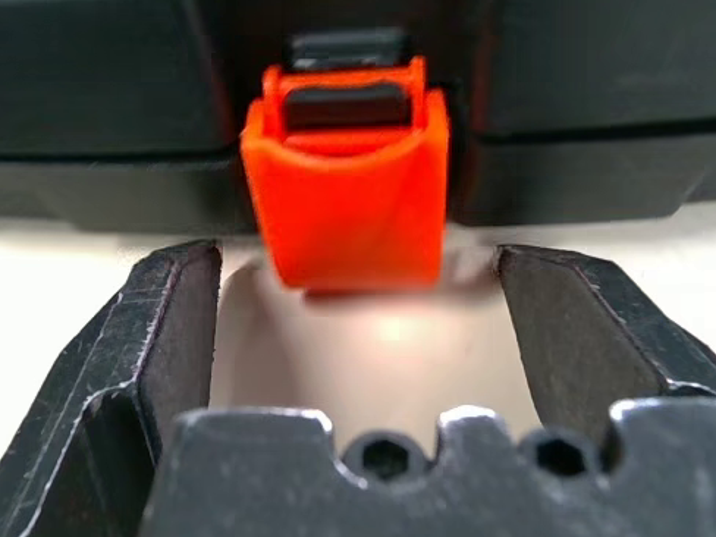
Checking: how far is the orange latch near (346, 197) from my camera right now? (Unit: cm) 8.1
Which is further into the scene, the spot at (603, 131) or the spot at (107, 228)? spot at (107, 228)
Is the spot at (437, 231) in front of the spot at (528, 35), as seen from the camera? No.
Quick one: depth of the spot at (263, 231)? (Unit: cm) 8.8
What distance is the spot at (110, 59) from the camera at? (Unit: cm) 6.9
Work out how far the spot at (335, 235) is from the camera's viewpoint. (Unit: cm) 8.6
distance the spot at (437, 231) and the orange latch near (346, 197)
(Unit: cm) 1.6
